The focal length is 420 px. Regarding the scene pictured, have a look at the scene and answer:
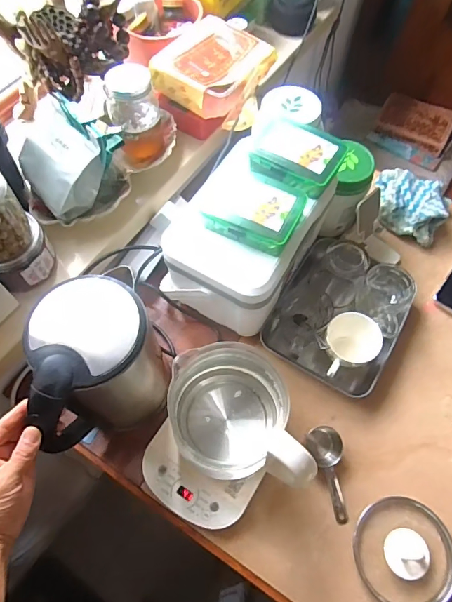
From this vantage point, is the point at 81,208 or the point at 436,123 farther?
the point at 436,123

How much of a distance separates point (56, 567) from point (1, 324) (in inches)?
33.43

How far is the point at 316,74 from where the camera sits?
1147 millimetres

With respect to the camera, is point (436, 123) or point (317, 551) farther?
point (436, 123)

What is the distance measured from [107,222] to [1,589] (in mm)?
505

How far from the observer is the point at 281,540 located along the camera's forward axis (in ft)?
1.941

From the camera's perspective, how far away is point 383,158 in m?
1.365

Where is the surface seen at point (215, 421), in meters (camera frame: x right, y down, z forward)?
(-0.015, 0.168, 0.581)

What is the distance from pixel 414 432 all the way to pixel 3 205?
673mm

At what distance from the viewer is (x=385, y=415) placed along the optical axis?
665mm

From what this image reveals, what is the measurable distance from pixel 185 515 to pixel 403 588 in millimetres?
305

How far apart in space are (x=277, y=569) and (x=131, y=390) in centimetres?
32.3

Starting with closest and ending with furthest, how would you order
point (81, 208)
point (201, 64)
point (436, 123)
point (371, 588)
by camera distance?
1. point (371, 588)
2. point (81, 208)
3. point (201, 64)
4. point (436, 123)

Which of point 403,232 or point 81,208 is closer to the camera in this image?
point 81,208

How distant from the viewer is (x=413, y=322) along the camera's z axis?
29.18 inches

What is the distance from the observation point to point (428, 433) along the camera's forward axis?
2.159 feet

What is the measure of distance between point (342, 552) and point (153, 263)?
0.521 meters

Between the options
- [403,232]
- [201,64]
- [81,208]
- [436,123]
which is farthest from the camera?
[436,123]

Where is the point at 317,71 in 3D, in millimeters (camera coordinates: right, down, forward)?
(251, -630, 1141)

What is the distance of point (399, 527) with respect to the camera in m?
0.581

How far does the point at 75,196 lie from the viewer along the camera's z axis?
627 mm

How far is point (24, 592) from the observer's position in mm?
1050

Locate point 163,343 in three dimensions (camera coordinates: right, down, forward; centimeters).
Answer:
(-10.5, 7.1, 69.4)
